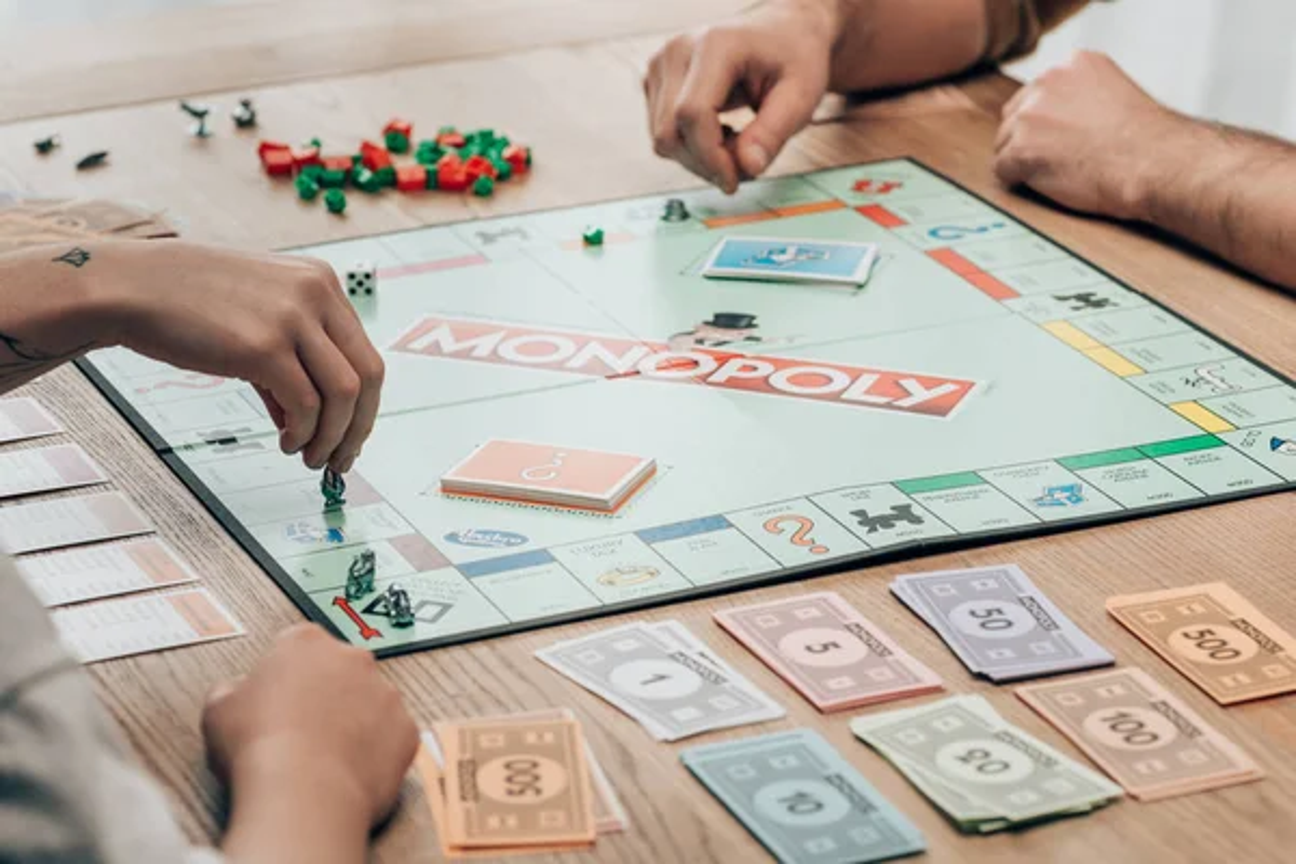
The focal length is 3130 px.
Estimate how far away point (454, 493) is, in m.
1.51
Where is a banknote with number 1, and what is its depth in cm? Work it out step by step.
Location: (662, 679)
Edges: (538, 651), (785, 713)
Span in the image = √((785 − 538)² + (713 − 651)²) = 255 px
Real span ≈ 11.0 cm
Depth = focal length × real span ÷ span in the image = 3130 × 11.0 ÷ 255 = 135.0 cm
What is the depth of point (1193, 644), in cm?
139.0
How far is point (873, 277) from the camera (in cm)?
178.2
